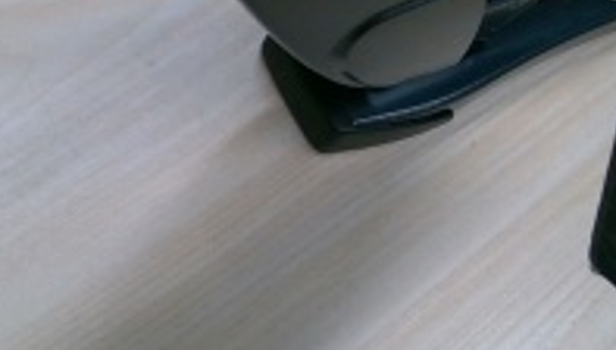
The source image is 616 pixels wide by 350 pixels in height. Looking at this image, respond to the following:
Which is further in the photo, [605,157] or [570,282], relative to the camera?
[605,157]

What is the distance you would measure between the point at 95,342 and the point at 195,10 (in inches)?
4.45

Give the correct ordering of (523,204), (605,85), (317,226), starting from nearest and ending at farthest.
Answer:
(317,226) < (523,204) < (605,85)

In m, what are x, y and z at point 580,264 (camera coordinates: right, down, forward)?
(0.084, 0.027, 0.229)

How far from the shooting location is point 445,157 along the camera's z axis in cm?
23.1

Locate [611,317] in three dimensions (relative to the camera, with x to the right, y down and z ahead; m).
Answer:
(0.091, 0.043, 0.224)

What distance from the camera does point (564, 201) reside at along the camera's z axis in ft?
0.78

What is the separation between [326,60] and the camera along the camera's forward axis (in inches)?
5.97

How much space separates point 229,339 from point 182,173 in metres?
0.05

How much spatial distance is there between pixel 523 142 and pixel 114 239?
14.1cm

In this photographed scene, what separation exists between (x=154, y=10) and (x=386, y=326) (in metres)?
0.12

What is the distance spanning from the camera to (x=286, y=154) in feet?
0.70

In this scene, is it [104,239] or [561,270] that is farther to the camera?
[561,270]

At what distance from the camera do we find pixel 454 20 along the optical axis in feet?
0.53

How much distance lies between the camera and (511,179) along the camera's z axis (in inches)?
9.23

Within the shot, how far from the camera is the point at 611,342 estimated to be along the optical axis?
0.22 metres

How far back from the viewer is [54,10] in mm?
211

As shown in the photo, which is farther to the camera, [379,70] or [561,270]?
[561,270]

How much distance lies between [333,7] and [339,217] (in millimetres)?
93

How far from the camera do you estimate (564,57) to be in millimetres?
263

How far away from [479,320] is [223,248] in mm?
79

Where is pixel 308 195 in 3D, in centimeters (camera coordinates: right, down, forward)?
(-0.1, 0.6, 21.1)

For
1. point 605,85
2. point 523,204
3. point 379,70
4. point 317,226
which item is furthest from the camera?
point 605,85
